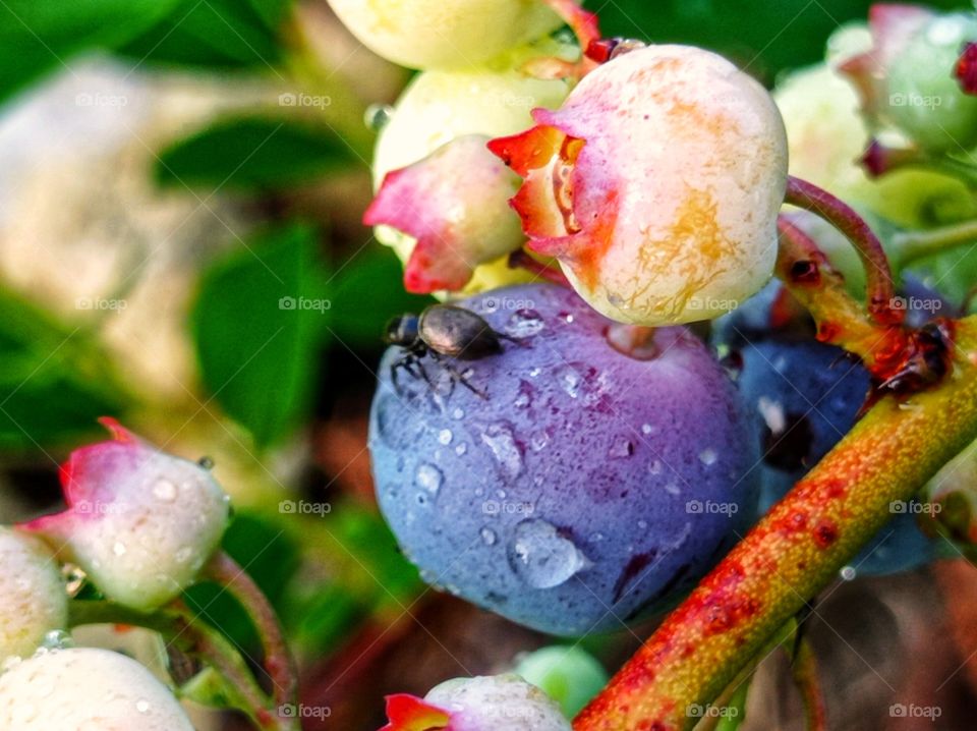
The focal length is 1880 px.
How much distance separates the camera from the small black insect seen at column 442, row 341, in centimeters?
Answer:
roughly 6.7 centimeters
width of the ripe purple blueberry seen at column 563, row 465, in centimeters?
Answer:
roughly 1.4 centimeters
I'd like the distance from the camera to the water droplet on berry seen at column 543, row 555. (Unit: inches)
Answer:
roughly 2.7 inches
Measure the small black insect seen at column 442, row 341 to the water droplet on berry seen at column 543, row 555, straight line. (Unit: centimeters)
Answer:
roughly 0.9 centimeters
